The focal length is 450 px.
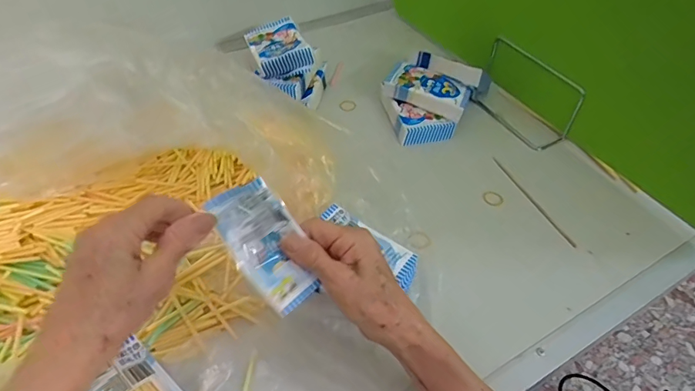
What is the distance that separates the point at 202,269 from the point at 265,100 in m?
0.171

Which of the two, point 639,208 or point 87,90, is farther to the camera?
point 639,208

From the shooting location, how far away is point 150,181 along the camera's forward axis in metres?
0.487

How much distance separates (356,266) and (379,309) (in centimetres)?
3.8

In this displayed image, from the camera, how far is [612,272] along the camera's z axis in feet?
1.509

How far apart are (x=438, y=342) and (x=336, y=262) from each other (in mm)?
95

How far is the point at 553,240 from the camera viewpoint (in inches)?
18.85

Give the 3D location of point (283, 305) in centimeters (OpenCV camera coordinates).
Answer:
(-4.7, 8.2, 33.3)

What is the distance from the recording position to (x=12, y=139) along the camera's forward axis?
400mm

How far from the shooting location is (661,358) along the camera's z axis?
912 millimetres

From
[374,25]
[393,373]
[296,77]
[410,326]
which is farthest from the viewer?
[374,25]

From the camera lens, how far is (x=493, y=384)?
387mm

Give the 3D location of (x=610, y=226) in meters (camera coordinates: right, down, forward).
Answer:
(0.287, 0.034, 0.488)

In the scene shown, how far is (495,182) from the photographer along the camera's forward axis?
53.3 centimetres

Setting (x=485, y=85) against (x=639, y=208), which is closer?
(x=639, y=208)

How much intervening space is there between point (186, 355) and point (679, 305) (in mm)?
1055

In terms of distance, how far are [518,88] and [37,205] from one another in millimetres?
604

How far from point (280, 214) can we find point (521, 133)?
14.55 inches

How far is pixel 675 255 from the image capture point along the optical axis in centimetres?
46.3

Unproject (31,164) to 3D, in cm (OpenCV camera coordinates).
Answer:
(-29.4, -2.9, 41.8)

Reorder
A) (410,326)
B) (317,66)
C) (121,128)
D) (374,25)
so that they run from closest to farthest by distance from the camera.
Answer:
(410,326) < (121,128) < (317,66) < (374,25)

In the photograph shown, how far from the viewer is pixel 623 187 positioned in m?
0.516
